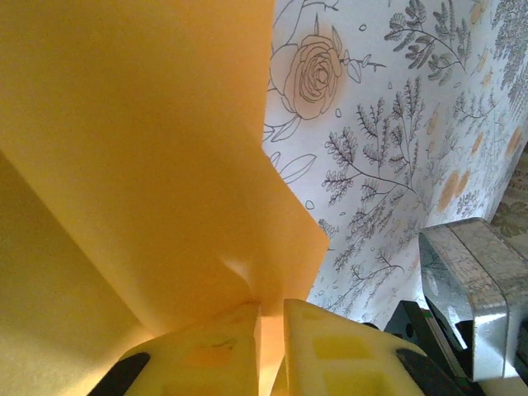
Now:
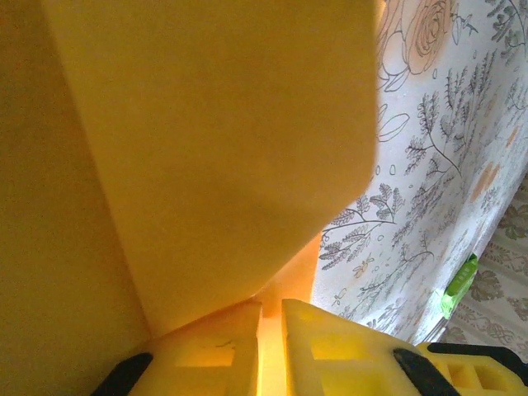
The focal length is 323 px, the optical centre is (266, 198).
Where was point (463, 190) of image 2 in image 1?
[422, 203]
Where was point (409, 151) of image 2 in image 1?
[328, 184]
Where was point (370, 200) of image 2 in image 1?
hidden
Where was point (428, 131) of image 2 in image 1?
[349, 162]
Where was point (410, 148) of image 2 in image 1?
[328, 181]
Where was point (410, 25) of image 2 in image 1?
[286, 80]
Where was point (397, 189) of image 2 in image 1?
[322, 220]
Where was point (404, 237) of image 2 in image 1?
[351, 259]
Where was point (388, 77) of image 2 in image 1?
[272, 129]
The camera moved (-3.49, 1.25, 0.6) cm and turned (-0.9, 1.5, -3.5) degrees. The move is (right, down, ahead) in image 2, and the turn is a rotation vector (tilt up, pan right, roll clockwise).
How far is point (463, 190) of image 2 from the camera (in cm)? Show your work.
In image 1: (422, 203)
Lens distortion: small
Corrected for the turn = (422, 203) rotated by (0.9, -1.5, 3.5) degrees = (411, 207)
Parallax in x = 411 - 463 = -52 px
Pixels from centre = 411 - 266 = 145 px
Depth = (focal length * move right - pixels from centre * move ahead) / parallax = (323 * (-3.49) - 145 * 0.6) / (-52) = (-1127.27 - 87) / (-52) = -1214.27 / (-52) = 23.4 cm
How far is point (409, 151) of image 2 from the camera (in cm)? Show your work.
In image 1: (328, 184)
Lens distortion: small
Corrected for the turn = (328, 184) rotated by (0.9, -1.5, 3.5) degrees = (320, 183)
Parallax in x = 320 - 409 = -89 px
Pixels from centre = 320 - 266 = 54 px
Depth = (focal length * move right - pixels from centre * move ahead) / parallax = (323 * (-3.49) - 54 * 0.6) / (-89) = (-1127.27 - 32.4) / (-89) = -1159.67 / (-89) = 13.0 cm
